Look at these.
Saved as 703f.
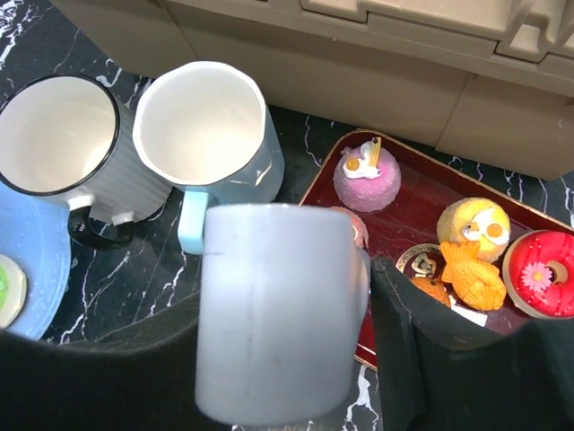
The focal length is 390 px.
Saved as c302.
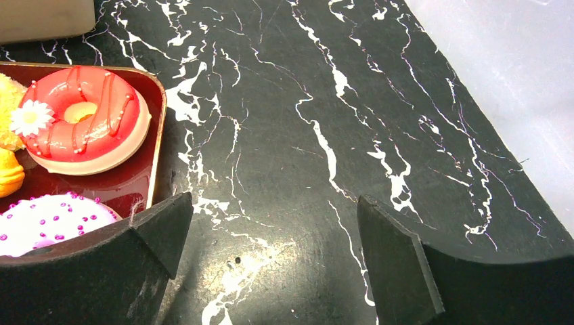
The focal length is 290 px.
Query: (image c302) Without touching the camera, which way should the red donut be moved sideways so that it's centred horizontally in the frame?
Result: right
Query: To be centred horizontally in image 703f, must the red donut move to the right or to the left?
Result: left
